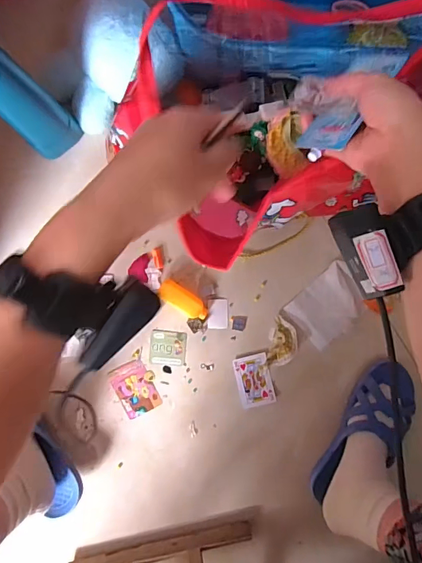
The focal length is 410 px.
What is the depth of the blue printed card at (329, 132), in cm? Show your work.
Endpoints: (296, 145), (362, 119)
Actual span ≈ 6.5 cm
Span in pixels = sqrt((362 - 296)^2 + (145 - 119)^2) = 71 px
Depth = focal length * actual span / span in pixels = 410 * 6.5 / 71 = 37.5 cm
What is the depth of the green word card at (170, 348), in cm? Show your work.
Endpoints: (149, 347), (186, 347)
Actual span ≈ 6.1 cm
Span in pixels = 186 - 149 = 37 px
Depth = focal length * actual span / span in pixels = 410 * 6.1 / 37 = 67.6 cm
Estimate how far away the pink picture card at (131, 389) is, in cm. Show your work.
Endpoints: (124, 364), (150, 411)
Actual span ≈ 9.0 cm
Span in pixels = sqrt((150 - 124)^2 + (411 - 364)^2) = 54 px
Depth = focal length * actual span / span in pixels = 410 * 9.0 / 54 = 68.3 cm
